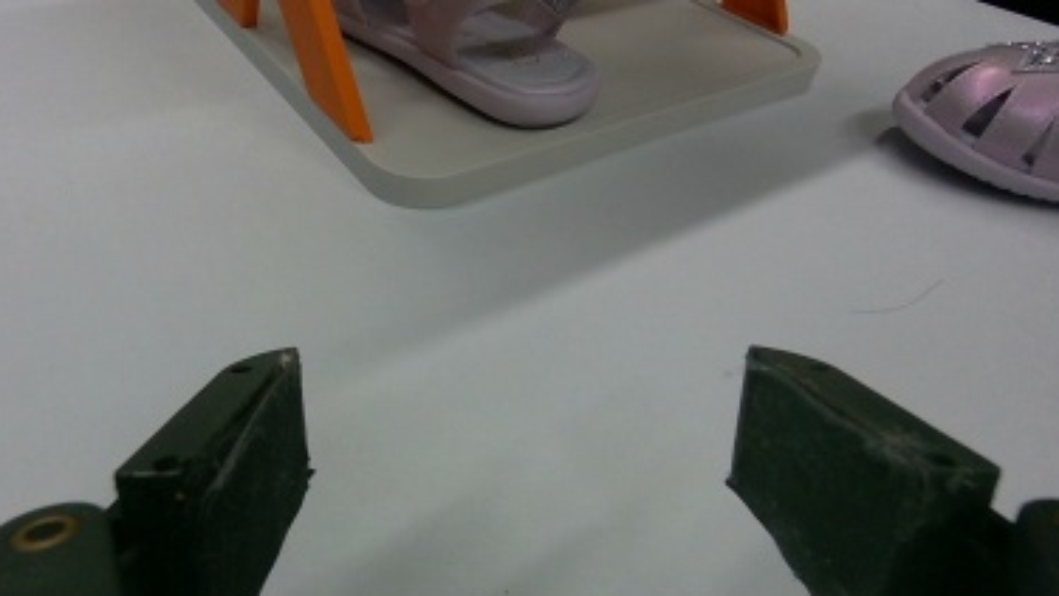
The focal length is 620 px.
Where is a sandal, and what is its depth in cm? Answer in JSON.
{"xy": [984, 108], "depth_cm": 23.2}
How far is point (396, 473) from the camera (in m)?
0.139
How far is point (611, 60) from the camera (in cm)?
28.0
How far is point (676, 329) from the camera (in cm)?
17.8
